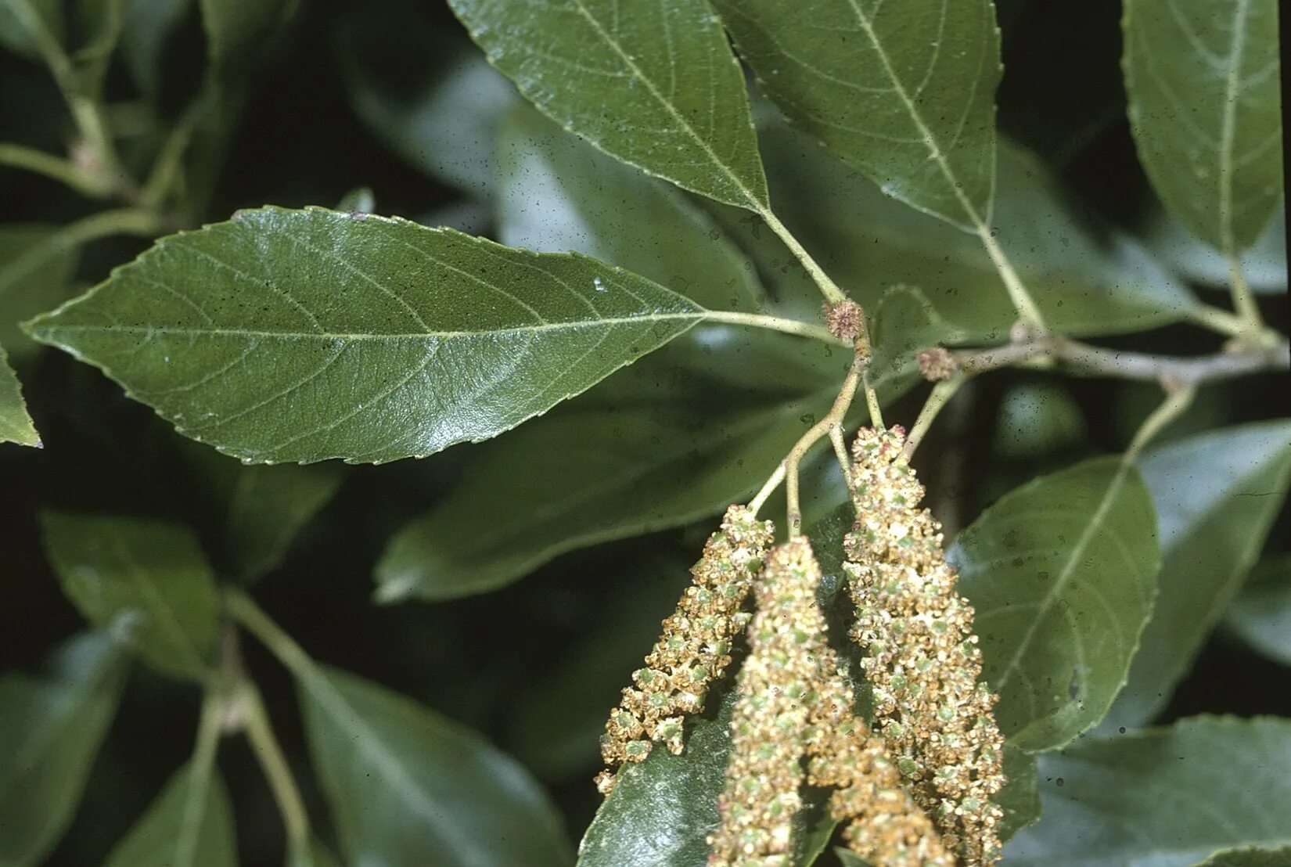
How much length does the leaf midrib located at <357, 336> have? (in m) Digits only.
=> 0.073
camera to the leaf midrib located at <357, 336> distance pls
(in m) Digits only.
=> 0.192
